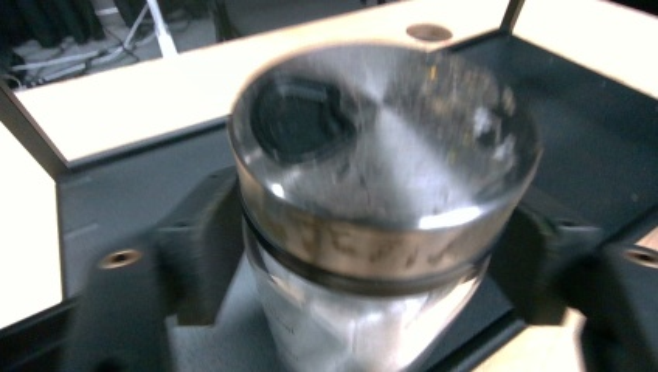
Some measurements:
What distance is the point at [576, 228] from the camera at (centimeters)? About 7.1cm from the camera.
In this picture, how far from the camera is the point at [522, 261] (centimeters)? The depth is 7.9cm.
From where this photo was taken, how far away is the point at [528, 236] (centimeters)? I'd estimate 7.7cm.
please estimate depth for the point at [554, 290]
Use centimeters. Close to 7.4cm.
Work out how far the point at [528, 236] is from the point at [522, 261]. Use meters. approx 0.007m
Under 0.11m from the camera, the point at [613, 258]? Yes.
